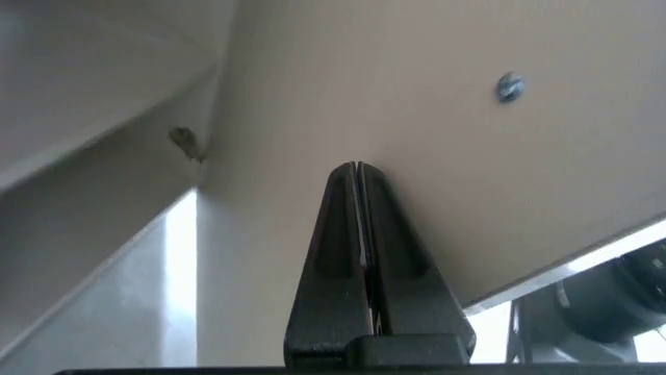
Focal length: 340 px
Operator: Looking at this photo, what's the depth of the spot at (66, 245)? A rough figure will do. Write numbers in words.
Robot: four hundred sixty-six millimetres
Operator: If you measured from the camera, would the spot at (134, 294) or the spot at (573, 288) be closer?
Robot: the spot at (573, 288)
Operator: From the spot at (573, 288), how far is the spot at (117, 335)? A rough figure will do. Write numbers in words.
Robot: six hundred sixty-seven millimetres
Operator: distance from camera to the spot at (42, 246)? A rough figure will do. Write numbers in words.
Robot: four hundred fifty-four millimetres
Operator: Depth estimate for the spot at (159, 294), please. A rough figure will do. Write numbers in words.
Robot: six hundred twenty-two millimetres
Operator: Guess how far the spot at (117, 335) is from the lens. A rough figure will do. Write numbers in words.
Robot: five hundred fifty-seven millimetres
